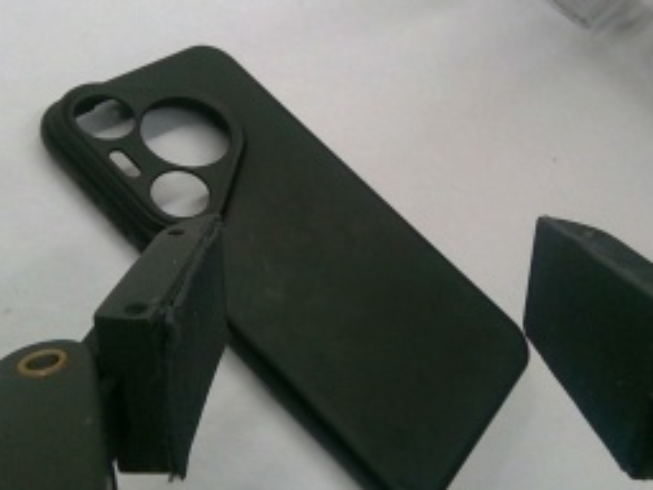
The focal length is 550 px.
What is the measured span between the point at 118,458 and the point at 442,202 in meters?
0.171

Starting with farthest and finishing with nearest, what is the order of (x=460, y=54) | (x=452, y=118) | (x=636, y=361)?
(x=460, y=54), (x=452, y=118), (x=636, y=361)

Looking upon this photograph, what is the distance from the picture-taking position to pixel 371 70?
0.248 meters

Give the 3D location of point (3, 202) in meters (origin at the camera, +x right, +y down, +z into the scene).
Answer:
(-0.094, -0.012, 0.160)

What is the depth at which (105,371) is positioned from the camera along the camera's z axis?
0.231 feet

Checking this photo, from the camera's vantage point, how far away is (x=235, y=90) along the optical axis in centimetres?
20.0

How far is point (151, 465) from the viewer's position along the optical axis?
0.240 ft

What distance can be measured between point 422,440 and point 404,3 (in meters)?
0.223

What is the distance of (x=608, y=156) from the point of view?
0.903 feet

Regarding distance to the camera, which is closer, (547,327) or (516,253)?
(547,327)

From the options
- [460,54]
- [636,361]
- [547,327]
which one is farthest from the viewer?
[460,54]

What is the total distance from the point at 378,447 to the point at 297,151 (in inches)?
3.98

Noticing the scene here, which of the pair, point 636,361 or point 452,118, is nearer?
point 636,361

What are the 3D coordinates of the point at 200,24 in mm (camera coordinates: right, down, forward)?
(-52, -91, 228)

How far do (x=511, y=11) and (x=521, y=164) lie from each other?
0.121m

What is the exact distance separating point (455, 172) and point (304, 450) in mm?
133

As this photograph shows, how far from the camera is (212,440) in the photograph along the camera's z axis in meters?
0.145

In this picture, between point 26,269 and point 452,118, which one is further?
point 452,118

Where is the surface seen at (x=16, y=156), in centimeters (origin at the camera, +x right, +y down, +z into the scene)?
(-9.6, -2.7, 16.9)

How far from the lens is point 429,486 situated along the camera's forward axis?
0.485 ft

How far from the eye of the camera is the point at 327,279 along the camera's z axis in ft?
0.561

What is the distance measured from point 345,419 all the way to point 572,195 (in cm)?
16.1

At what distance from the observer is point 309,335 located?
0.160m
